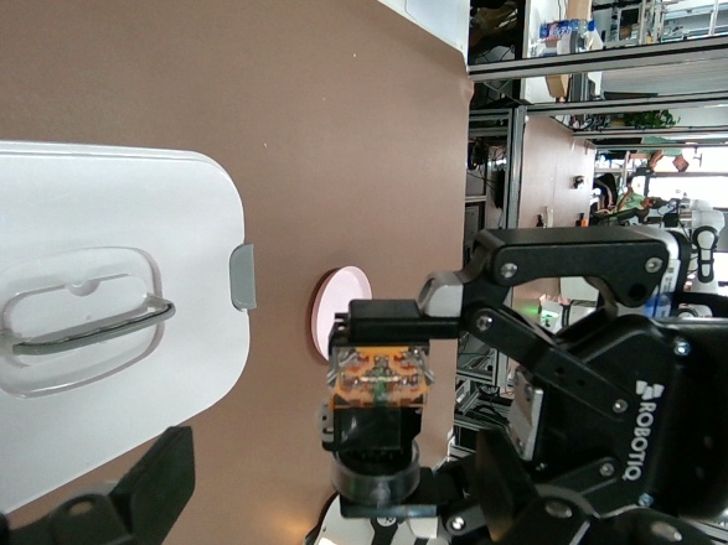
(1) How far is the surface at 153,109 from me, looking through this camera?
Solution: It's about 0.536 metres away.
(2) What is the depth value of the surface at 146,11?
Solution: The depth is 0.516 metres.
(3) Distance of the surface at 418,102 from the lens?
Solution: Its depth is about 1.099 metres.
